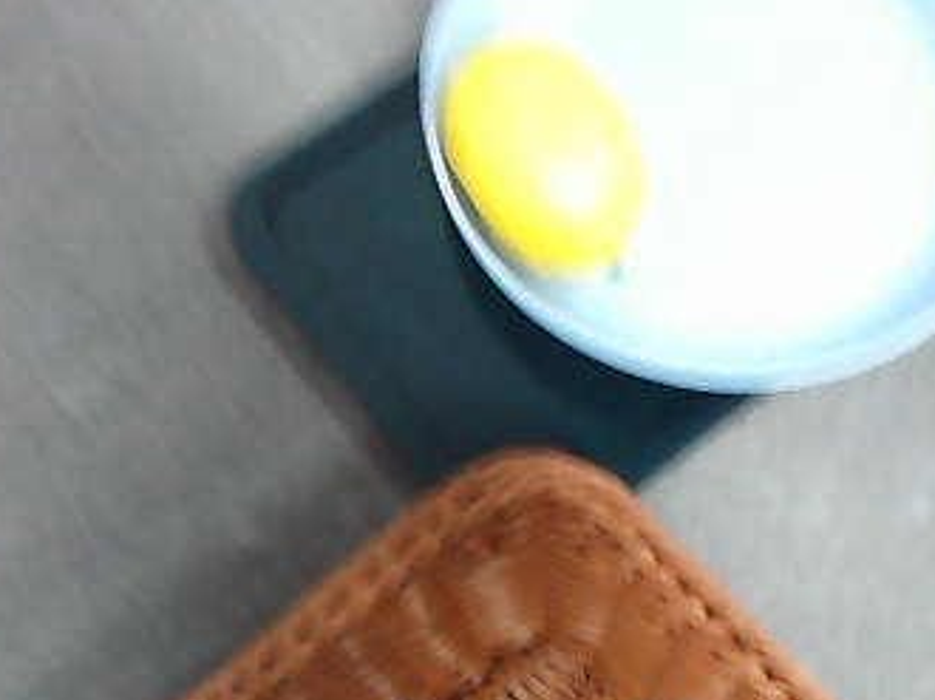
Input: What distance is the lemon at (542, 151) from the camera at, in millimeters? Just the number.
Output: 387
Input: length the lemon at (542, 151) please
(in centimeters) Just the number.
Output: 7.7
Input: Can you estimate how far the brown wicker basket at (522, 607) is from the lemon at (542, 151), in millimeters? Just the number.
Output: 137
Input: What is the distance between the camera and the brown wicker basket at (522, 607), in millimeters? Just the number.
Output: 379
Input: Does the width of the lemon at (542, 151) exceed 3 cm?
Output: Yes
